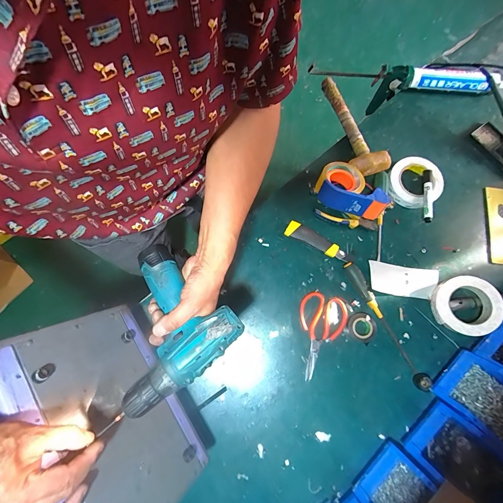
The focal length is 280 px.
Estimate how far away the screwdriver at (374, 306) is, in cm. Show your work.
Edge pixels: (346, 261), (417, 373)
Actual size across the line of sight ≈ 27.8 cm
Apparent size = √((417 − 346)² + (373 − 261)²) = 133 px
Distance from the camera = focal length × actual size ÷ apparent size = 280 × 27.8 ÷ 133 = 58.5 cm
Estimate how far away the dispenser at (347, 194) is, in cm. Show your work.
Edge pixels: (321, 171), (379, 216)
Actual size across the line of sight ≈ 16.7 cm
Apparent size = √((379 − 321)² + (216 − 171)²) = 73 px
Distance from the camera = focal length × actual size ÷ apparent size = 280 × 16.7 ÷ 73 = 64.1 cm
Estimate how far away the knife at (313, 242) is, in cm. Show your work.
Edge pixels: (285, 229), (349, 260)
Actual size across the line of sight ≈ 16.2 cm
Apparent size = √((349 − 285)² + (260 − 229)²) = 71 px
Distance from the camera = focal length × actual size ÷ apparent size = 280 × 16.2 ÷ 71 = 63.9 cm
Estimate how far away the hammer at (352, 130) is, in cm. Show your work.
Edge pixels: (321, 84), (387, 170)
Actual size across the line of sight ≈ 27.1 cm
Apparent size = √((387 − 321)² + (170 − 84)²) = 108 px
Distance from the camera = focal length × actual size ÷ apparent size = 280 × 27.1 ÷ 108 = 70.3 cm
